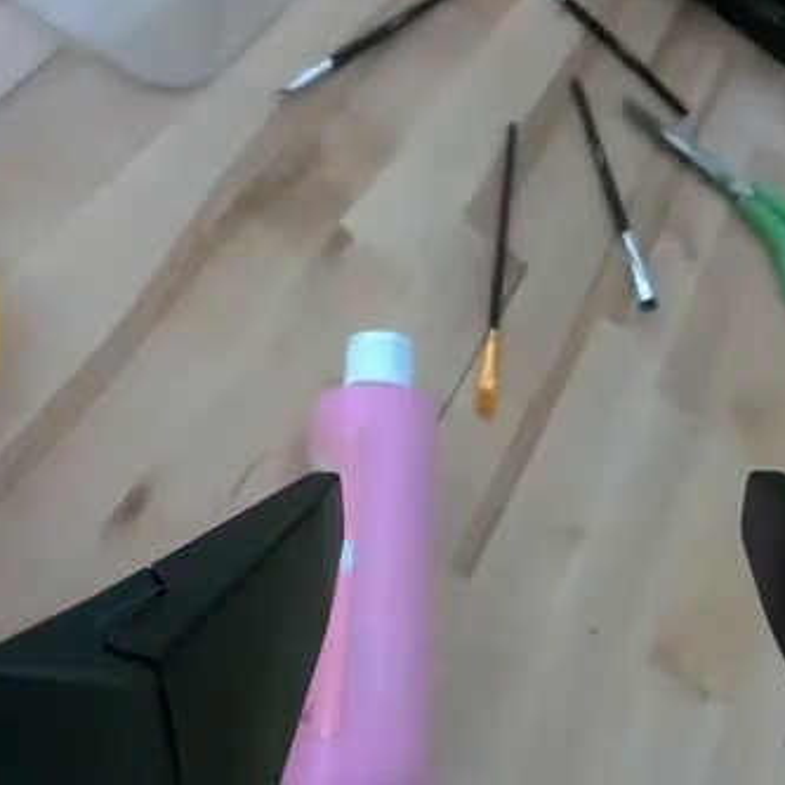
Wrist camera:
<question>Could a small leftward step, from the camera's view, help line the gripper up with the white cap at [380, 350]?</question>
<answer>yes</answer>
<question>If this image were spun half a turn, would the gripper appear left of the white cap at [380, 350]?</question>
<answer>yes</answer>
